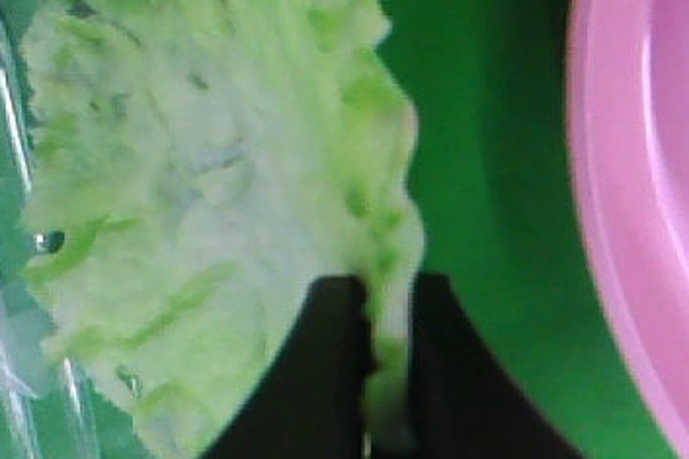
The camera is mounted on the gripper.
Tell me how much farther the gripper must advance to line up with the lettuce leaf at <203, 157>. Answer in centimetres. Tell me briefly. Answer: The gripper's remaining advance to be level with the lettuce leaf at <203, 157> is 2.9 centimetres.
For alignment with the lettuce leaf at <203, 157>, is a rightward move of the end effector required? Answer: No
